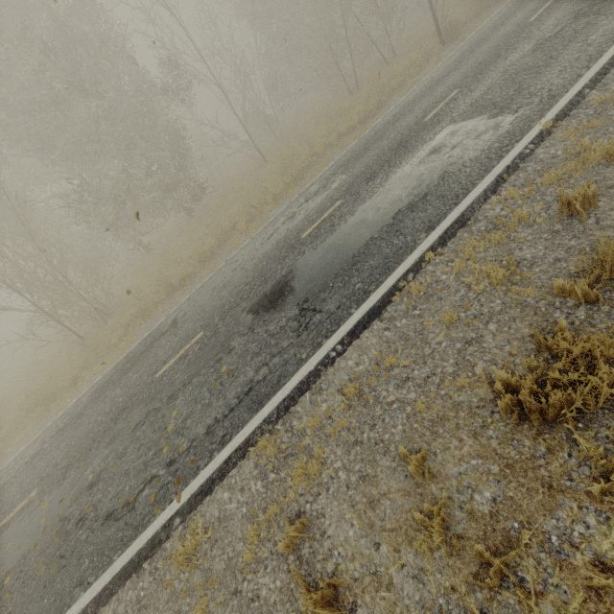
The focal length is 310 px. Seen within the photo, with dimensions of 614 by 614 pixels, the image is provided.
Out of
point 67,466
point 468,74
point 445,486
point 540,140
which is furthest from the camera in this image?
point 468,74

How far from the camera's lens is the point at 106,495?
535cm

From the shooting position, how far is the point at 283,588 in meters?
3.05

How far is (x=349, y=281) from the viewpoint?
562 cm

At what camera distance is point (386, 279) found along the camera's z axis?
16.8 ft

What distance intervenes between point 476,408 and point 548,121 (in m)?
5.54

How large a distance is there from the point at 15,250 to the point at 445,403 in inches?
634

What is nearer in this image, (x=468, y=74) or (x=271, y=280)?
(x=271, y=280)

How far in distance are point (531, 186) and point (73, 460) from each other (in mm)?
10486

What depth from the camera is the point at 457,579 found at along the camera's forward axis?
2408mm

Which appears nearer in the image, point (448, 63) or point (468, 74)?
point (468, 74)

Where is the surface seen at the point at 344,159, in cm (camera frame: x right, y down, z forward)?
(134, -522, 1088)

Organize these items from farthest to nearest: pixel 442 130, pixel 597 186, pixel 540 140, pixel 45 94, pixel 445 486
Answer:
pixel 45 94
pixel 442 130
pixel 540 140
pixel 597 186
pixel 445 486

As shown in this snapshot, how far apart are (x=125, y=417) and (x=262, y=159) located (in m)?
18.2

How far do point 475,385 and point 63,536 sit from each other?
22.9 feet

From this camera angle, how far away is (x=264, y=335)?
19.6ft

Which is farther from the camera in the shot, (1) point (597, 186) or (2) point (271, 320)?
(2) point (271, 320)

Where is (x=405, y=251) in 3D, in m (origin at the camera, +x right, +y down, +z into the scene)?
(1.71, -0.96, 5.34)

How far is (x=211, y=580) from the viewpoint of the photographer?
3.45m

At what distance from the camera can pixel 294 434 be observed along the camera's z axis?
4238 mm

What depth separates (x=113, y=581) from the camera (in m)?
4.14

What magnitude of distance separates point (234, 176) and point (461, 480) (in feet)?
83.9
